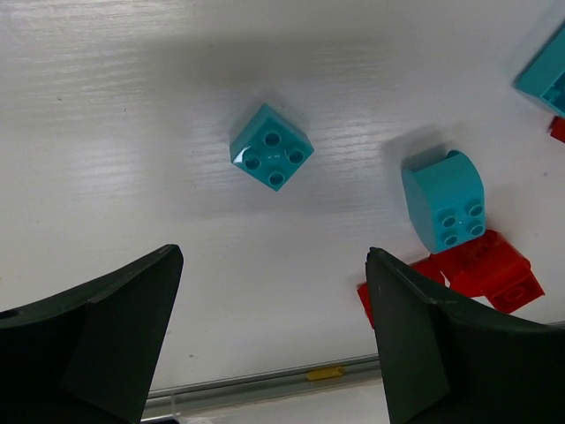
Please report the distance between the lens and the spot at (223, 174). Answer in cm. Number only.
20.1

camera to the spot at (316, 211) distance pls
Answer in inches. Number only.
9.0

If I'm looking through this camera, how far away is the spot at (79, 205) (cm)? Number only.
19.7

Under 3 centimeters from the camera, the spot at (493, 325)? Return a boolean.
False

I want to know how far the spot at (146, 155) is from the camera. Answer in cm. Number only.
18.6

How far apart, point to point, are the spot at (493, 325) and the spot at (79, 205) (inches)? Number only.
8.1

